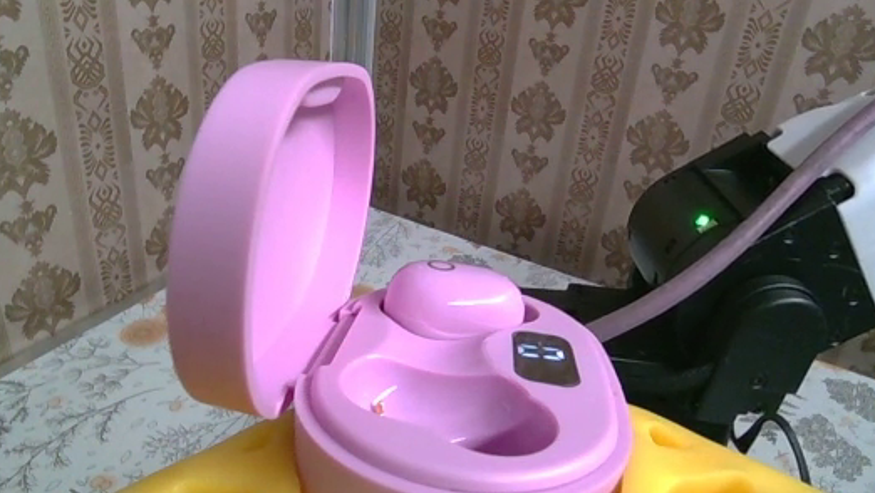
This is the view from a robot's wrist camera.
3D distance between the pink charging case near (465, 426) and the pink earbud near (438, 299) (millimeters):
20
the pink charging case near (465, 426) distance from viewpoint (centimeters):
8.0
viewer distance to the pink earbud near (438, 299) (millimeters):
93
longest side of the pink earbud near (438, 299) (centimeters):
2.0
